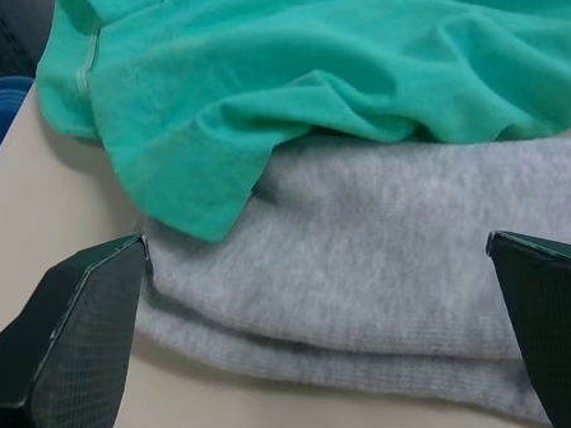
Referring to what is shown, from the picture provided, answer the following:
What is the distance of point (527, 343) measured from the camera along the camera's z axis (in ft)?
0.296

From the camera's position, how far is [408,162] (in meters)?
0.156

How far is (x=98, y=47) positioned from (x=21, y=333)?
20.8cm

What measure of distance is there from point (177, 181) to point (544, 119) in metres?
0.129

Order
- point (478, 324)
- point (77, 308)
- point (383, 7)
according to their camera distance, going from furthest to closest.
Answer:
point (383, 7), point (478, 324), point (77, 308)

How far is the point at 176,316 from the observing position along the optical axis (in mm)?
152

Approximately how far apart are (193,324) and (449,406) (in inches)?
2.95

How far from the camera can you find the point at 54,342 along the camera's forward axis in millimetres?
61

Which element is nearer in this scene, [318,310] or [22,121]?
[318,310]

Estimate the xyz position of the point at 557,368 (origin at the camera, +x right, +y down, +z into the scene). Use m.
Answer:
(0.043, 0.025, 0.081)

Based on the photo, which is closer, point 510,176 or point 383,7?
point 510,176

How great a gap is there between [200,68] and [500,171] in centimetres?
11.0

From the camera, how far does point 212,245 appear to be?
0.516ft

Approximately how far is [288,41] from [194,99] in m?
0.041

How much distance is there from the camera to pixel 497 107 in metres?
0.162

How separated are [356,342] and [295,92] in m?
0.081

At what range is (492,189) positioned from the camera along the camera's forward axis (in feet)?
0.485

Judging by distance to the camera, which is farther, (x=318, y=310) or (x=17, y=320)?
(x=318, y=310)

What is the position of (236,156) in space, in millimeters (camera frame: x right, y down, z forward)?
(-15, -17, 150)

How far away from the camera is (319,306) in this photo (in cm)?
13.8

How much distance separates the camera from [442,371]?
0.434ft

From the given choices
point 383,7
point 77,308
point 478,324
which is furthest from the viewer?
point 383,7

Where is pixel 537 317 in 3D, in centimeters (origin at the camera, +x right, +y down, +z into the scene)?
(4.3, 1.8, 8.7)
